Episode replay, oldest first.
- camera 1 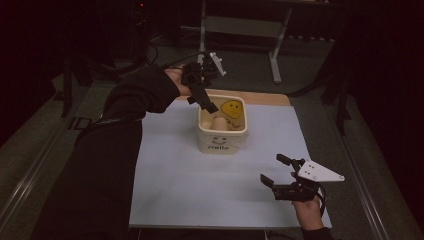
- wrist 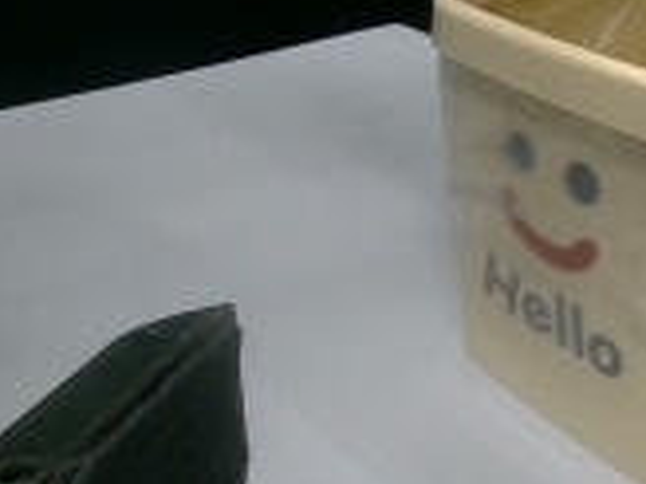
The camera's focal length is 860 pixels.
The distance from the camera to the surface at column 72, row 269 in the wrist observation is 17.6 in.
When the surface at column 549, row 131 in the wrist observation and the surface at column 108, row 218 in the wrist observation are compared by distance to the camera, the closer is the surface at column 549, row 131 in the wrist observation.
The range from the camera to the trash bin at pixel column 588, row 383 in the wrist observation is 11.2 in.
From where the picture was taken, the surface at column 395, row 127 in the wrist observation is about 22.5 in away.
